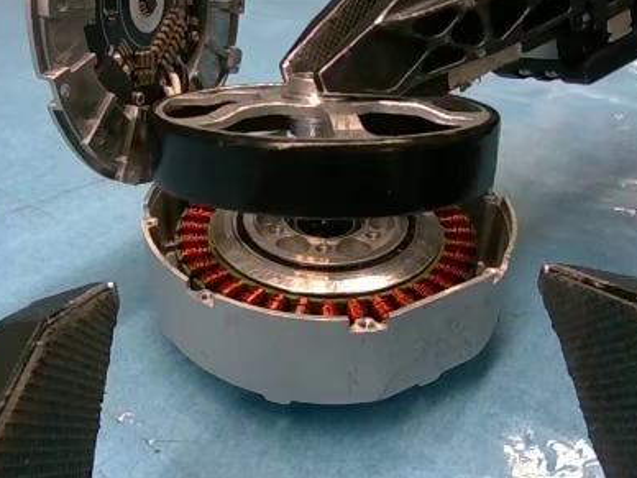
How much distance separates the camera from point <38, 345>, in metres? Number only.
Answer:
0.076
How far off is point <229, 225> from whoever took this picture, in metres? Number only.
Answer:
0.164
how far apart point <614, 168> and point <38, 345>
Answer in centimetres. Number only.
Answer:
24.7
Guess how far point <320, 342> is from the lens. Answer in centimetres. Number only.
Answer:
13.1
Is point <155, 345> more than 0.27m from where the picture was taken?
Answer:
no
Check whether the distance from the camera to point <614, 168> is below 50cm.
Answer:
yes
